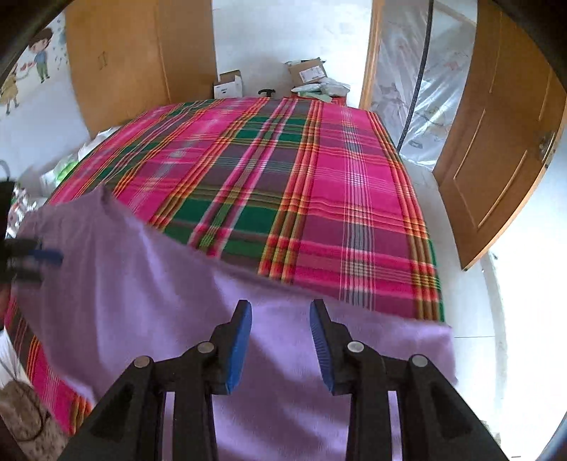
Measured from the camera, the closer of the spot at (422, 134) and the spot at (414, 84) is the spot at (414, 84).
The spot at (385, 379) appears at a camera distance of 2.2 inches.
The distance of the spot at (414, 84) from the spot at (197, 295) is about 73.7 inches.
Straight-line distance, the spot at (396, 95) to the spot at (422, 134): 16.4 inches.
